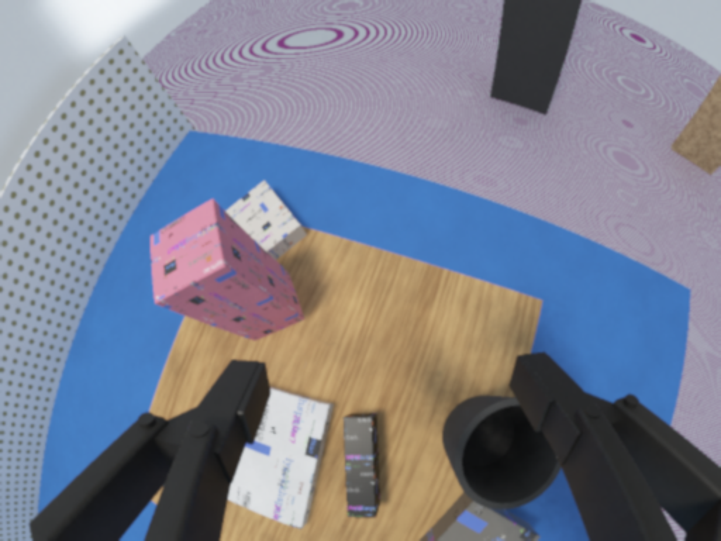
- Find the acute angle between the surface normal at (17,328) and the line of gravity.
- About 90°.
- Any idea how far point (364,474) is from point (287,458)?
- About 83 mm.
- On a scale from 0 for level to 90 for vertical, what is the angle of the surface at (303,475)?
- About 1°.
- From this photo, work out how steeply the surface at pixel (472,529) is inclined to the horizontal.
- About 0°.
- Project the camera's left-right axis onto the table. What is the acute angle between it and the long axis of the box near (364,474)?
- About 88°.
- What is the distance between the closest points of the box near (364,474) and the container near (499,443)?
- About 63 mm.
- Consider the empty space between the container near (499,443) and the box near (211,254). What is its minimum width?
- About 183 mm.
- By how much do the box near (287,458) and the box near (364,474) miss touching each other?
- About 20 mm.
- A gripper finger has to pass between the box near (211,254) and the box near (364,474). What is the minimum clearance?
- About 114 mm.
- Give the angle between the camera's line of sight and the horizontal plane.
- About 68°.
